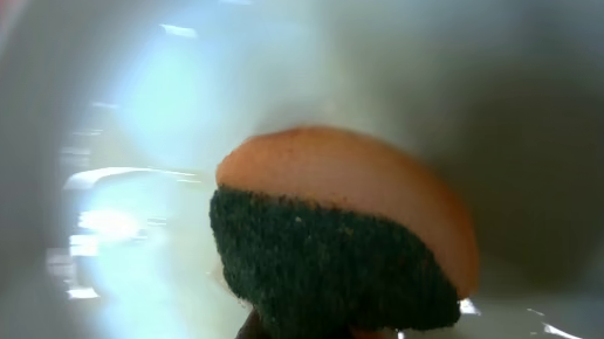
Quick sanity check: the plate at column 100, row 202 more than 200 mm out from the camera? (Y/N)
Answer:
N
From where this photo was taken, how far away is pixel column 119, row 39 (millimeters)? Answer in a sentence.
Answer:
In this image, the depth of pixel column 119, row 39 is roughly 74 mm.
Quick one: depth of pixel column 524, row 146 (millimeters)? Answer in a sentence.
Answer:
From the lens, pixel column 524, row 146 is about 83 mm away.
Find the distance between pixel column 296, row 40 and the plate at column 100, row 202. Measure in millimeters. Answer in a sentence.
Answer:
The distance of pixel column 296, row 40 from the plate at column 100, row 202 is about 58 mm.
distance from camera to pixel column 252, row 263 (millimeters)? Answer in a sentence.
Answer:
From the lens, pixel column 252, row 263 is about 73 mm away.
